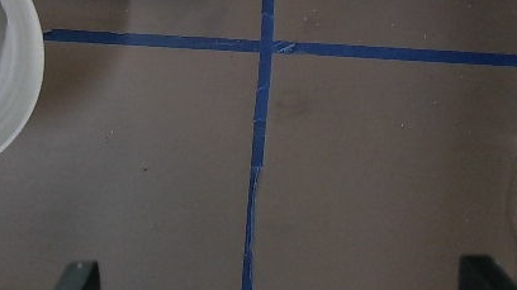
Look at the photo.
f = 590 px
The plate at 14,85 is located 13 inches from the end effector's fingertips.
